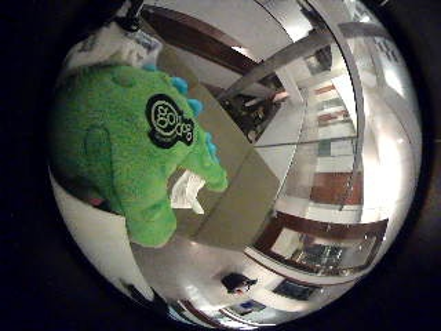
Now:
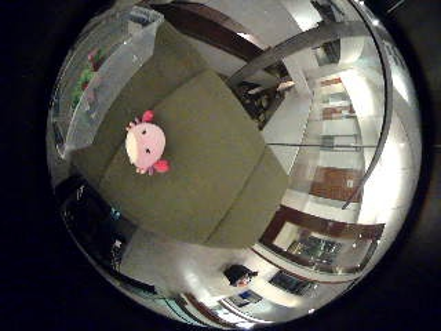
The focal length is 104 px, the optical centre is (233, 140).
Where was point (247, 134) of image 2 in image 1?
[231, 136]
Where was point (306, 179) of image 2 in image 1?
[304, 186]
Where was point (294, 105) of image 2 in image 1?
[289, 114]
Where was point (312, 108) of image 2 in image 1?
[306, 116]
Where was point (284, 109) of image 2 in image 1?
[279, 119]
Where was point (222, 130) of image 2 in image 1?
[208, 132]
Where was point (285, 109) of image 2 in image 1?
[280, 119]
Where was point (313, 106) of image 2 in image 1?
[308, 114]
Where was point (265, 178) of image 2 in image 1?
[251, 178]
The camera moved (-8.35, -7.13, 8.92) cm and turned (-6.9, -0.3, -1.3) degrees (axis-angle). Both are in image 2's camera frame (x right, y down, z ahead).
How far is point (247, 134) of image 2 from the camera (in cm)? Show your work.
Same point in image 1: (231, 136)
Lens distortion: small
Corrected for the turn = (231, 136) rotated by (6.9, 0.3, 1.3) degrees = (232, 123)
Shift in x = 232 - 247 = -15 px
Pixels from centre = 232 - 233 = -1 px
Depth = (focal length × move right - pixels from centre × move ahead) / shift = (104 × (-8.35) - (-1) × 8.92) / (-15) = (-868.4 - (-8.92)) / (-15) = -859.48 / (-15) = 57.3 cm
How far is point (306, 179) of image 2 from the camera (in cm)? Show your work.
Same point in image 1: (304, 186)
Lens distortion: too large to triangulate
Estimated depth ≈ 180.1 cm
